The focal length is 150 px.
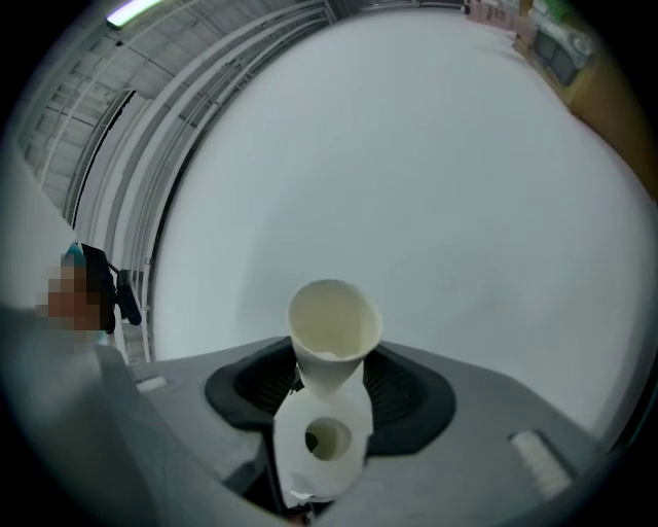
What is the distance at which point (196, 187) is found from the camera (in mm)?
553

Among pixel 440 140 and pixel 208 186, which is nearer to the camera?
pixel 440 140

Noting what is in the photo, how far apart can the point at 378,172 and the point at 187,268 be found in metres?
0.652

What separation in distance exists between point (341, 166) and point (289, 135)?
213 millimetres

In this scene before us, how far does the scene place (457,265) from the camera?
15.7cm

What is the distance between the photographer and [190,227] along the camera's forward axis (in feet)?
1.600

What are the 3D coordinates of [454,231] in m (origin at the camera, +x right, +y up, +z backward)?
(0.156, 0.040, -0.164)

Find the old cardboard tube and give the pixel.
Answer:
[331,329]

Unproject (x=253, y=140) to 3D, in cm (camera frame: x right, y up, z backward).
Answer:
(-25.8, 40.5, -40.2)

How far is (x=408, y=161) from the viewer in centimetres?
19.8

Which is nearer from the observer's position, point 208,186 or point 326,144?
point 326,144

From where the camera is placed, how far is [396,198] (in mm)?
199

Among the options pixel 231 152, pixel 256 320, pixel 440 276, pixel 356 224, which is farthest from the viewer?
pixel 231 152

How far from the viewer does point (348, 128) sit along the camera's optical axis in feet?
0.824

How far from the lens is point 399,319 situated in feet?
0.570

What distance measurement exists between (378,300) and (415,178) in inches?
7.06

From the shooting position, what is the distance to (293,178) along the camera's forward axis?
28.1cm

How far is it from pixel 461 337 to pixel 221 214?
1.881ft
